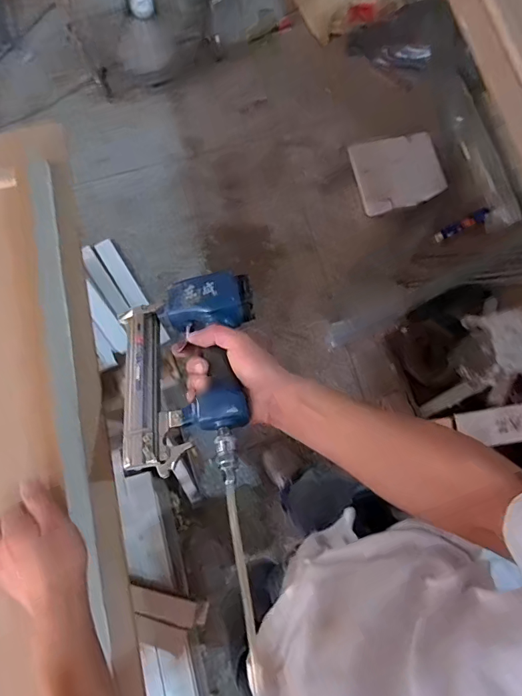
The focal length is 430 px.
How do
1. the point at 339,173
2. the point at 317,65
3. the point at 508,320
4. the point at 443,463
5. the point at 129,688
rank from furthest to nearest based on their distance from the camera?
the point at 317,65 → the point at 339,173 → the point at 508,320 → the point at 129,688 → the point at 443,463

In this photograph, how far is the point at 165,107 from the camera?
5.786ft

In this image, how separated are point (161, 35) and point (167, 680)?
213.3cm

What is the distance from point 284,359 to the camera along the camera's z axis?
152.6cm

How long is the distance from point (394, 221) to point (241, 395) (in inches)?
54.94

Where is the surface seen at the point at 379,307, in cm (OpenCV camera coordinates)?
(42.8, -14.6, 153.5)

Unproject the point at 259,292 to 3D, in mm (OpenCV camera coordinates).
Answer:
(-4, -202, 1544)

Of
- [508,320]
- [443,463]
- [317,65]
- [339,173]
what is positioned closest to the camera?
[443,463]

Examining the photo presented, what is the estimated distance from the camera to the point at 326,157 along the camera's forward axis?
1643mm

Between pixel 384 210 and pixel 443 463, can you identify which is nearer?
pixel 443 463

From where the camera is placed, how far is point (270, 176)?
167.5 centimetres

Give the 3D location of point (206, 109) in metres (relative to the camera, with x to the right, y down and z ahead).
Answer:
(-0.222, -0.970, 1.733)

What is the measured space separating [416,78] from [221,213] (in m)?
0.980

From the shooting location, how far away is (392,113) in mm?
1869

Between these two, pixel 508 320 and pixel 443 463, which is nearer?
pixel 443 463

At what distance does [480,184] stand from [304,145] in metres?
0.693

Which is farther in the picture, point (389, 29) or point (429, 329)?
point (389, 29)

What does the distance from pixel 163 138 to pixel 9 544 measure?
5.869 feet

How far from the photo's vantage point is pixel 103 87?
1675 millimetres

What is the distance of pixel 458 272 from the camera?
1625 millimetres

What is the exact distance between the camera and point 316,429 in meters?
0.463

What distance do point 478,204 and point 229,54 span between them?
3.860 ft

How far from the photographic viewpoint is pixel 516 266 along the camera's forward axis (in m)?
1.485
